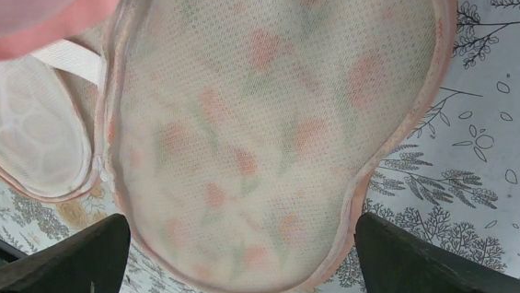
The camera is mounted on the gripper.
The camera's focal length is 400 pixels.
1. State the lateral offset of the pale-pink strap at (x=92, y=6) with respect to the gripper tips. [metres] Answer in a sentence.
The arm's lateral step to align the jaws with the pale-pink strap at (x=92, y=6) is 0.093 m left.
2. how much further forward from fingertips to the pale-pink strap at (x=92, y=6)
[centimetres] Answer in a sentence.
For the fingertips to be even with the pale-pink strap at (x=92, y=6), the arm must advance 15.3 cm.
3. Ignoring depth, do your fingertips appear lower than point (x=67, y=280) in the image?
No.
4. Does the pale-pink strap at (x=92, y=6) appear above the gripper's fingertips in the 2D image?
Yes.
